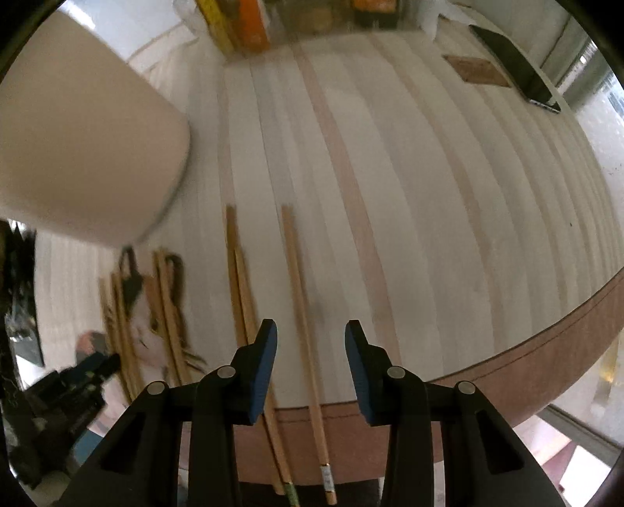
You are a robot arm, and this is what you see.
Q: Check whether the camera can see a single chopstick. Return a boolean.
A: True
Q: What depth does the camera see pixel x=362, y=452 at, in m? No need to be exact.
A: Approximately 0.16 metres
